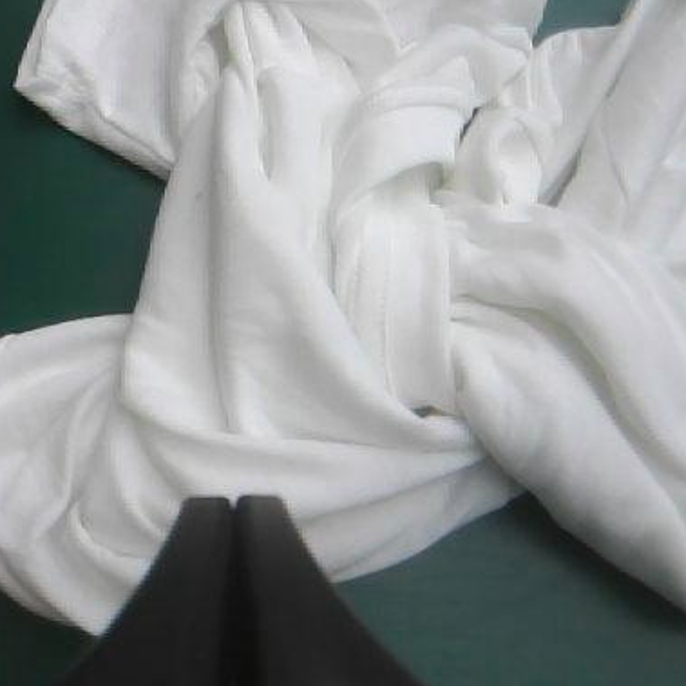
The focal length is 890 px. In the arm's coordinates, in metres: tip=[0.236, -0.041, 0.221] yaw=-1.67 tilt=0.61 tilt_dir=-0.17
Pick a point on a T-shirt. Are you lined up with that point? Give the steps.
T-shirt: pixel (384, 295)
Going straight down, the gripper lands at: (217, 555)
Offset right in the picture ≈ 0.046 m
Offset up in the picture ≈ 0.066 m
Picture right, in the arm's axes = (cos(yaw), sin(yaw)) = (cos(-1.67), sin(-1.67)) = (-0.099, -0.995)
Picture up, in the arm's axes = (-sin(yaw), cos(yaw)) = (0.995, -0.099)
Move = offset right * picture right + offset up * picture up = 0.046 * (-0.099, -0.995) + 0.066 * (0.995, -0.099) = (0.061, -0.052) m
Target = tip + move = (0.236, -0.041) + (0.061, -0.052) = (0.297, -0.093) m
Distance to move = sqrt(0.061^2 + (-0.052)^2) = 0.080 m
Lined up (within 0.02 m)? 0.080 >= 0.02, so no
